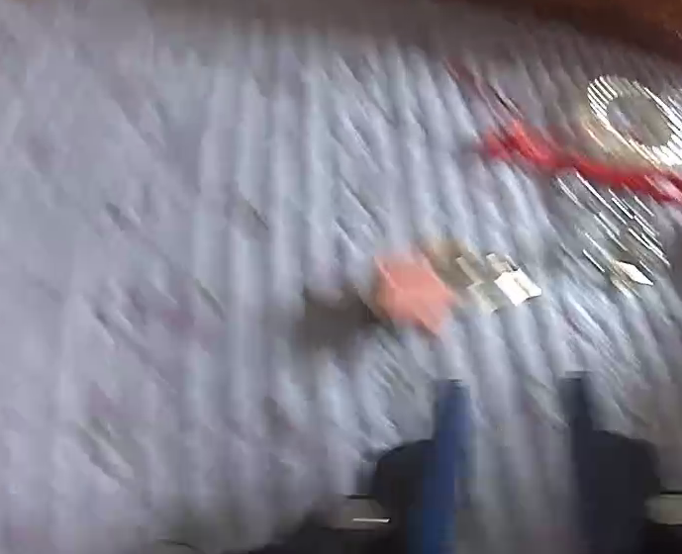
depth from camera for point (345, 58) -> ~21.3 cm
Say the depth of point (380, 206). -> ~17.6 cm
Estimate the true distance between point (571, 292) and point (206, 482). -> ~11.6 cm
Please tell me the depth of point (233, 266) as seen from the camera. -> ~15.6 cm
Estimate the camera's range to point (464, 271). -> ~16.9 cm
